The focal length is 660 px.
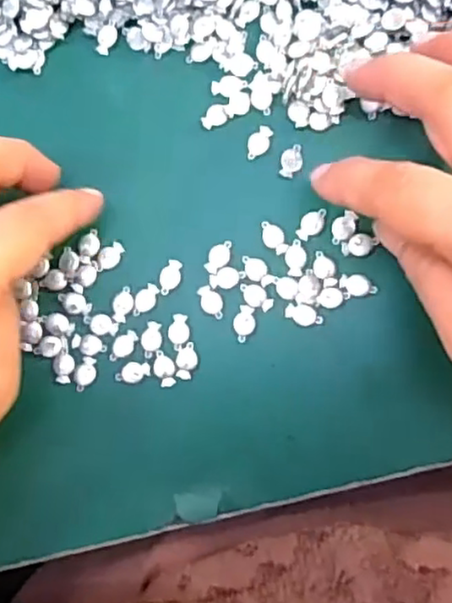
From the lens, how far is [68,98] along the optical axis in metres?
0.274

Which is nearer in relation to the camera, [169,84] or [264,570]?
[264,570]

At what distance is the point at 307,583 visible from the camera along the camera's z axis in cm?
21.3

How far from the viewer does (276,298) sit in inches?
10.44

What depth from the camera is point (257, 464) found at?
264mm

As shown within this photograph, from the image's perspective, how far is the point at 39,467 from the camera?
26.8cm

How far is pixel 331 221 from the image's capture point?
26.5 centimetres

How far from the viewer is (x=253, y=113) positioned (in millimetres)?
269

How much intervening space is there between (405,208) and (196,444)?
0.122 m

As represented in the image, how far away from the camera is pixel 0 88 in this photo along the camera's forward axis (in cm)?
27.3

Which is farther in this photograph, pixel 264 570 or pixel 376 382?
pixel 376 382

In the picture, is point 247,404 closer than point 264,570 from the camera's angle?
No

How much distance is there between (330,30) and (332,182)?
73mm

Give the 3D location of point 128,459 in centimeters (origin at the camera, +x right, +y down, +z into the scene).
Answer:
(-3.9, 6.3, 26.5)

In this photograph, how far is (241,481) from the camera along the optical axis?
264 mm

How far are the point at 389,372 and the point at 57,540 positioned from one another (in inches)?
5.83

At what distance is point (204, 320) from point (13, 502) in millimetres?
108

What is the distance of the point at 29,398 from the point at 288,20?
0.185 metres

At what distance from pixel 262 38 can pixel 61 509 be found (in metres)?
0.208

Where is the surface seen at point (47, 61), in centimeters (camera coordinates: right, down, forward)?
(-7.5, -10.2, 27.2)

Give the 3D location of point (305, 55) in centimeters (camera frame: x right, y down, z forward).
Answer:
(3.1, -9.8, 26.5)
